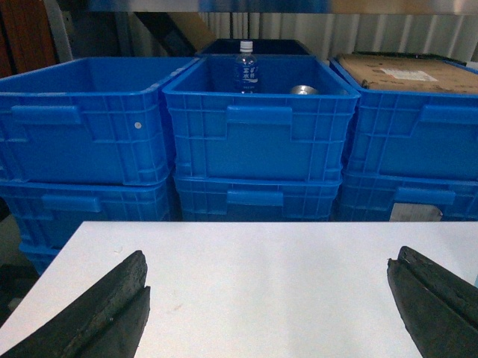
<question>distance from camera to the crates @ (x=258, y=123)? In cm, please.</question>
<answer>47.4 centimeters, roughly.</answer>
